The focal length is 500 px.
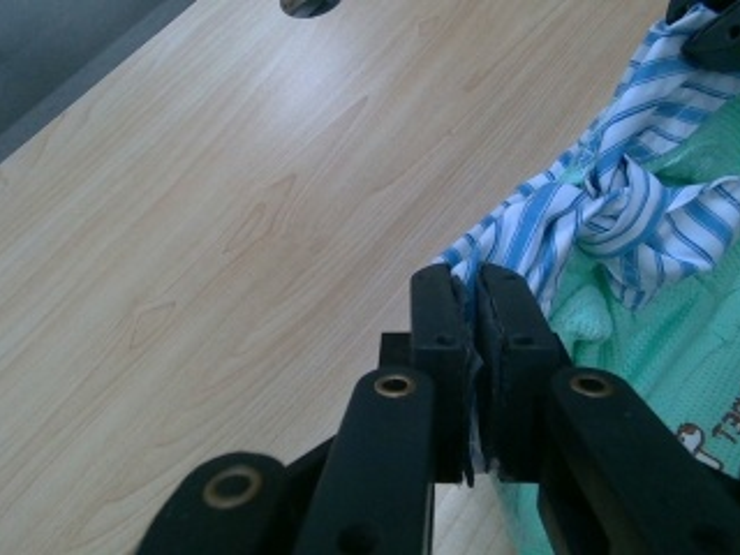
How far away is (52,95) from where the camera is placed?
1.22m

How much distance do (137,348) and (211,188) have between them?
0.333 feet

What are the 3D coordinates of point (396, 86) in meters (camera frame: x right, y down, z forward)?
(0.017, -0.121, 0.317)

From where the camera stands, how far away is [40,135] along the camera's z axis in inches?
14.13

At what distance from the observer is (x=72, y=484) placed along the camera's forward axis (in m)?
0.24

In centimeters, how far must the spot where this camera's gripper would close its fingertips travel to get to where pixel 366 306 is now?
14.4

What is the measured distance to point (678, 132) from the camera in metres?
0.11

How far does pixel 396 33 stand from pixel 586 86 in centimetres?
13.2

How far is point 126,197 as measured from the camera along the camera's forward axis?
318mm

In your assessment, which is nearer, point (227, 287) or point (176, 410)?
point (176, 410)

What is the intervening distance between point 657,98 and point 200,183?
0.27m

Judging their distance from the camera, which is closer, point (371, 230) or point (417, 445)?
point (417, 445)

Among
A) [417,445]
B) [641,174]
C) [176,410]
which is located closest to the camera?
[417,445]

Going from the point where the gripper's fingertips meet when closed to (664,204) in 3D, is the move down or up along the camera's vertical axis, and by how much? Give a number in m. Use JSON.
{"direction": "up", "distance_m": 0.024}

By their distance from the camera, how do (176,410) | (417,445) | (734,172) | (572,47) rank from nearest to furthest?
(417,445) < (734,172) < (176,410) < (572,47)

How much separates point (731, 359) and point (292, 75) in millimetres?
301

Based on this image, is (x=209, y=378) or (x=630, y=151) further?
(x=209, y=378)

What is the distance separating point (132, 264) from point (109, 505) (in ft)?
0.41

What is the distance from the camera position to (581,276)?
11.9cm

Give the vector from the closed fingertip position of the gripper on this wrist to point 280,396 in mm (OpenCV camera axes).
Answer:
(-61, 49, 130)

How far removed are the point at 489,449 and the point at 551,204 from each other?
0.157 feet

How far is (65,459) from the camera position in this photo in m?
0.25

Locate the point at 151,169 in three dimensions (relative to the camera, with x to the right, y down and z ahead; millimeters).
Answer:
(-136, -67, 325)

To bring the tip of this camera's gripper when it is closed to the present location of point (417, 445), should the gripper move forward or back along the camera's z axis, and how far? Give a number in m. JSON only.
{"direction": "back", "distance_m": 0.053}

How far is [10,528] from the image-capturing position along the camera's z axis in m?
0.24

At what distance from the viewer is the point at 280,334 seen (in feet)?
0.84

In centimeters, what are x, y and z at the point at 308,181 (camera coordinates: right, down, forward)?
(-3.5, -5.6, 29.7)
